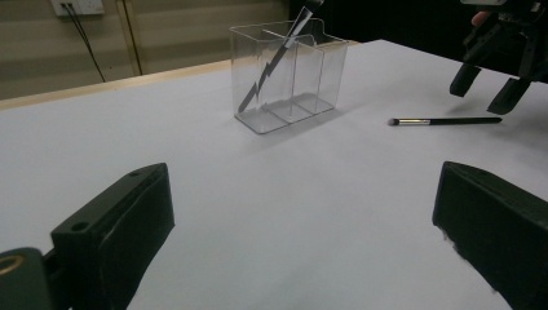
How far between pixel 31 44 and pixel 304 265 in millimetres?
1410

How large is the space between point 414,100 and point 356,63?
0.159 meters

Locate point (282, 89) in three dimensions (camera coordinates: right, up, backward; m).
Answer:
(0.008, 0.068, -0.293)

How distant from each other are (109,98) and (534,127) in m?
0.545

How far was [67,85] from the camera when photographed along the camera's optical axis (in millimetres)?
1225

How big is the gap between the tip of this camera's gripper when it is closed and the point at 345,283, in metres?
0.102

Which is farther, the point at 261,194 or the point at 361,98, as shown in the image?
the point at 361,98

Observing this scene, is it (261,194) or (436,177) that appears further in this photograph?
(436,177)

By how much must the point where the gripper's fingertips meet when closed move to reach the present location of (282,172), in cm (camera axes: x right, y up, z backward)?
(-0.2, -0.8, -14.7)

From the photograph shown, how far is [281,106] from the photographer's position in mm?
304

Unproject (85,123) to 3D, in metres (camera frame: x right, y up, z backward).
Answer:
(-0.212, 0.036, -0.313)

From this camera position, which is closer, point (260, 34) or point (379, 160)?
point (379, 160)

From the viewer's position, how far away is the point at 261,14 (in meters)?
1.704

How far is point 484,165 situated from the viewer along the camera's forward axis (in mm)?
282

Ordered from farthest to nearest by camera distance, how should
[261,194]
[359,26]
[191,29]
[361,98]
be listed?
[191,29] > [359,26] > [361,98] > [261,194]

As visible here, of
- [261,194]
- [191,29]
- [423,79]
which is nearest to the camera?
[261,194]

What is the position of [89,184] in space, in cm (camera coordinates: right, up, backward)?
(-15.7, -2.5, -23.7)

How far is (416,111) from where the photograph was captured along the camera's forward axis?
1.232 feet

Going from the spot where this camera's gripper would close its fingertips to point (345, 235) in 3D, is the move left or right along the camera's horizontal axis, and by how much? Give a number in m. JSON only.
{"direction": "right", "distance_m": 0.043}

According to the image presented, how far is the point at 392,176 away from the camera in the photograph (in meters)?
0.263

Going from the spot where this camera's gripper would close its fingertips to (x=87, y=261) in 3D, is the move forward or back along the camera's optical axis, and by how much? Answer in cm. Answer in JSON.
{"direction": "back", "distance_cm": 5.5}

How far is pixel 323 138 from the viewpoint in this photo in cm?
31.0

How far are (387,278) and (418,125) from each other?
0.226m

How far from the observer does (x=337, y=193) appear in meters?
0.241

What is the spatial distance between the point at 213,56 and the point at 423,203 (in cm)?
160.2

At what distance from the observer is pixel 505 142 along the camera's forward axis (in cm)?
32.0

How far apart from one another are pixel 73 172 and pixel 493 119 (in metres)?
0.473
